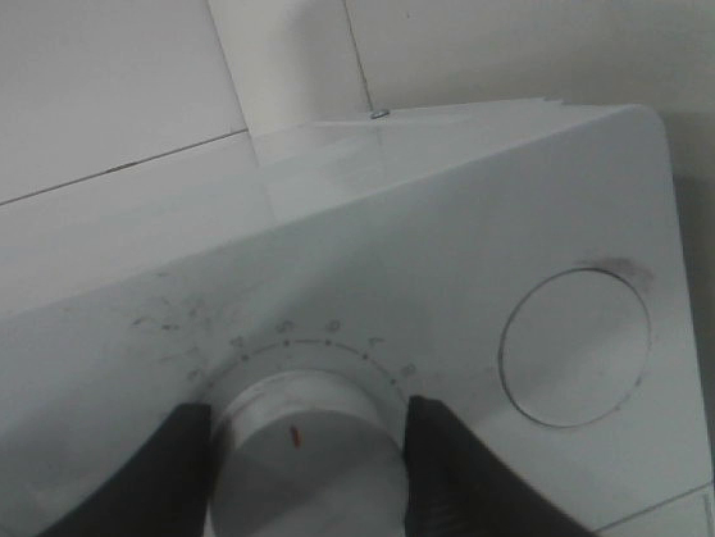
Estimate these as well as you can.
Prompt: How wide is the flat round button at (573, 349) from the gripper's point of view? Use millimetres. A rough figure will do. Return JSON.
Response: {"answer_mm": 35}

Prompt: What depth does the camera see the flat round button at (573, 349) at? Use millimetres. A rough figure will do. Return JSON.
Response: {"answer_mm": 135}

